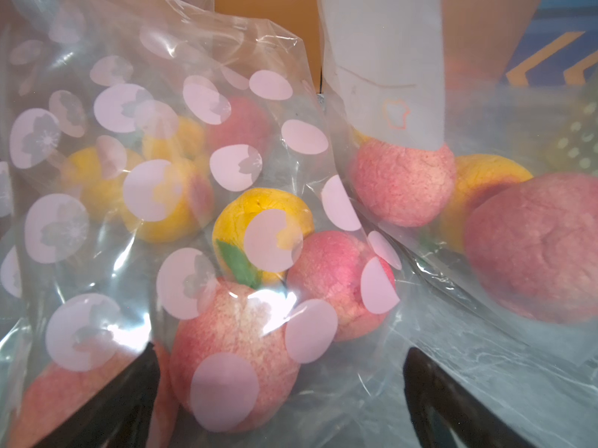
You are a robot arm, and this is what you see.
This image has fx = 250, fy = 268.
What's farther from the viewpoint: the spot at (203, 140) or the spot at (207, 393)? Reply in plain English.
The spot at (203, 140) is farther.
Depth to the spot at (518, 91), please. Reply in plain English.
37.5cm.
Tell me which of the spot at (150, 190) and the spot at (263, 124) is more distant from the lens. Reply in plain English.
I'd go with the spot at (263, 124).
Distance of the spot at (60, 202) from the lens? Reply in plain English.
10.0cm, roughly.
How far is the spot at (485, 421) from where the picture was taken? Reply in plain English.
Looks like 6.6cm.
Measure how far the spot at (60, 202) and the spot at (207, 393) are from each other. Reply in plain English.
~9.5cm
